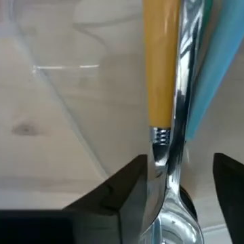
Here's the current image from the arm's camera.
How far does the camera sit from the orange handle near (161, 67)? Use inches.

Approximately 3.3 in.

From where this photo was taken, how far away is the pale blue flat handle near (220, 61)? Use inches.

Approximately 3.2 in.

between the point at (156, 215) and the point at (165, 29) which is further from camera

The point at (156, 215).

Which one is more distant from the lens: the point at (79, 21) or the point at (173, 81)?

The point at (79, 21).

